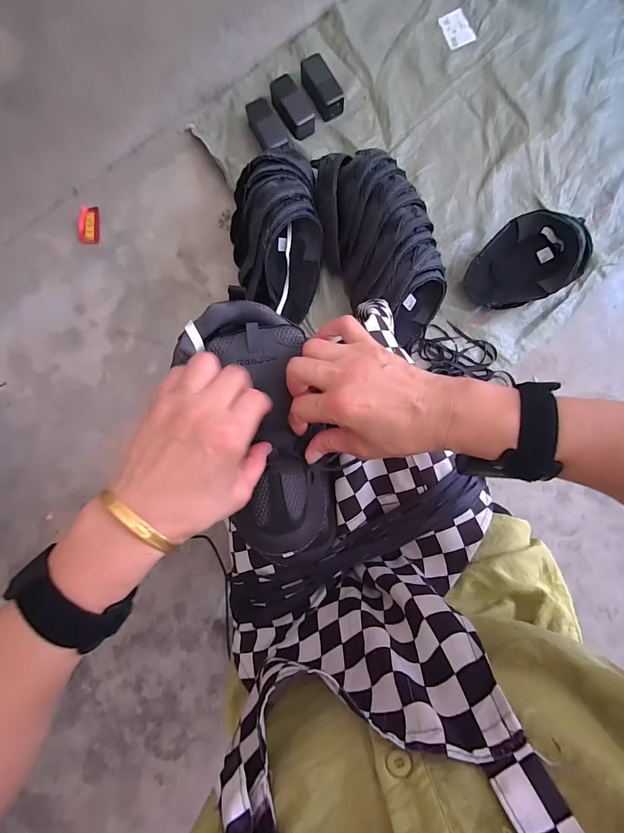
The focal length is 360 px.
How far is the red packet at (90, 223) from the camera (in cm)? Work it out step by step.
Edges: (88, 207), (89, 245)
Physical size ≈ 9.3 cm
Apparent size = √((89 − 88)² + (245 − 207)²) = 38 px
Depth = focal length × physical size / apparent size = 360 × 9.3 / 38 = 88.1 cm
